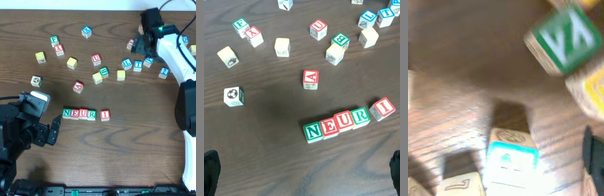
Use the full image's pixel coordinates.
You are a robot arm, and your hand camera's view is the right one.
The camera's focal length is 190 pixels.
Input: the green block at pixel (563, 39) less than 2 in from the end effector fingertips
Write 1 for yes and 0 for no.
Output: 0
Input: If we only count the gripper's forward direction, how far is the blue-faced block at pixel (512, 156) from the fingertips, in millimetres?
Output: Still 17 mm.
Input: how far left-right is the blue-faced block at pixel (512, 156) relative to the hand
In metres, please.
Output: It's 0.016 m right.
